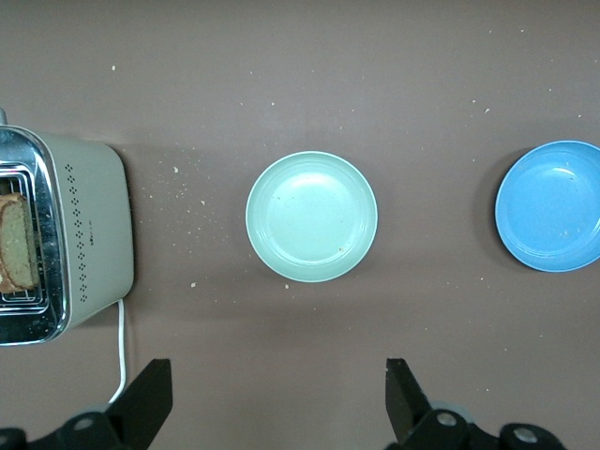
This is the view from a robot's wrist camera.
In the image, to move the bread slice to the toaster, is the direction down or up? up
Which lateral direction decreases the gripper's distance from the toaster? left
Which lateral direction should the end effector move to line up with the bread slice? left
